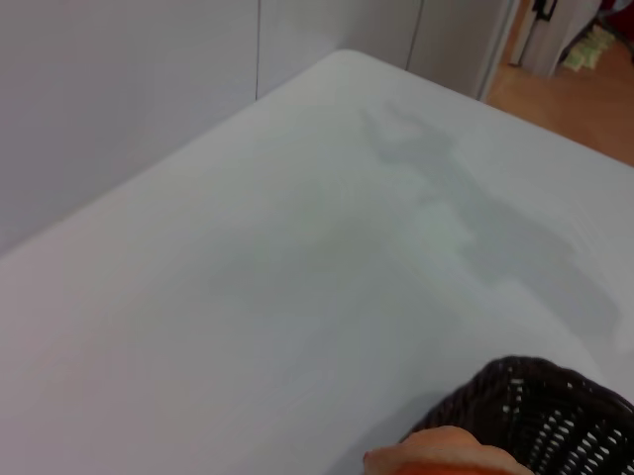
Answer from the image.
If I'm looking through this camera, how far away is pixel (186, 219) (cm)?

61.9 centimeters

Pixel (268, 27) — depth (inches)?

28.7 inches

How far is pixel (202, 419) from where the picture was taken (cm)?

46.4 centimeters

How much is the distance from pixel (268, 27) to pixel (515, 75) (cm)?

170.4 centimeters

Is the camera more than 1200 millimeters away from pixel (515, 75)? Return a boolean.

true

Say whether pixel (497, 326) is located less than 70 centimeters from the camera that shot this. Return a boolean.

true

